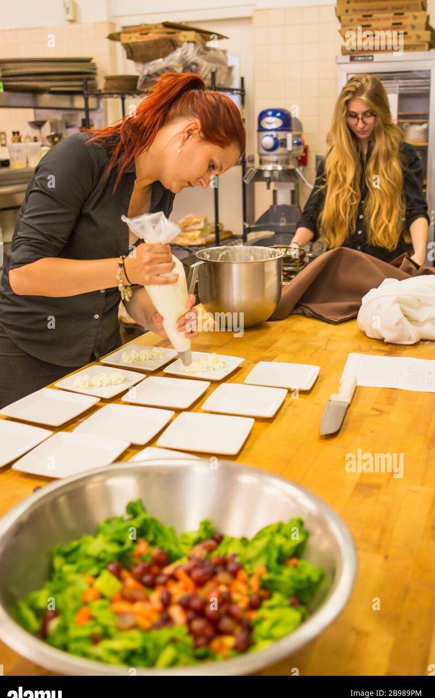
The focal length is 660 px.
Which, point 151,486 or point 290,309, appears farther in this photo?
point 290,309

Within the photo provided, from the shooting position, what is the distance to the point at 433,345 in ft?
6.64

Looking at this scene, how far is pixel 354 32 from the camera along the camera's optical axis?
14.4 ft

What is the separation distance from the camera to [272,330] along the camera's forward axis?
220cm

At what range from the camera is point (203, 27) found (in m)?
5.48

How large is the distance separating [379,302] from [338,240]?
4.09 ft

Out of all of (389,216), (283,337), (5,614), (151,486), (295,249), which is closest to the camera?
(5,614)

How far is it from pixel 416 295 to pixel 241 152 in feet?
2.36

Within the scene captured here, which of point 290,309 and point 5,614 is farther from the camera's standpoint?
point 290,309

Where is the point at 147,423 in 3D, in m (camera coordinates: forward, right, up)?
(1.46, -0.15, -0.16)

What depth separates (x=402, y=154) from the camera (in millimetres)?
3192

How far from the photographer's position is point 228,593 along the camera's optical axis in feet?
2.68

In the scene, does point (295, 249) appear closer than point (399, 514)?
No

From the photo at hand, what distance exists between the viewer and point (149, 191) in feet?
6.32

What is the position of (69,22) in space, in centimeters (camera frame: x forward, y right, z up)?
(566, -126, 279)

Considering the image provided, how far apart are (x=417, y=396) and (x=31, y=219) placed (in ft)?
3.44

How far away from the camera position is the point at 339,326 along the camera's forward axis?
2.23 metres

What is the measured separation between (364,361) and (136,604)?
1224 mm

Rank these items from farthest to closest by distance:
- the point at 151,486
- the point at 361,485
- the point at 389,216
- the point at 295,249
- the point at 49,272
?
the point at 389,216, the point at 295,249, the point at 49,272, the point at 361,485, the point at 151,486

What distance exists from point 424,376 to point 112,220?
938 millimetres

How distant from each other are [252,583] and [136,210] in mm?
1301

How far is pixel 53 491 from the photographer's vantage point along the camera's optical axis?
966 millimetres

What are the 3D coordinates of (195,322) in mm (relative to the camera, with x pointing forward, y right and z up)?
(1723, -58, 69)
